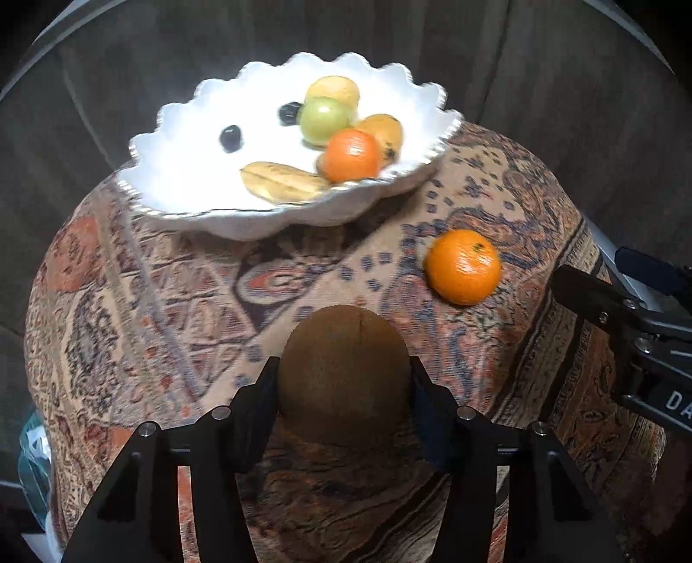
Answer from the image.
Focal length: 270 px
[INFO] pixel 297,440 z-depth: 12 cm.
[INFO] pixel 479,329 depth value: 15 cm.
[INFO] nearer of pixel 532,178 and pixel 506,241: Pixel 506,241.
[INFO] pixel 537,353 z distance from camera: 14 cm.
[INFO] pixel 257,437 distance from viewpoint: 7 cm.
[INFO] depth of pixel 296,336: 10 cm.
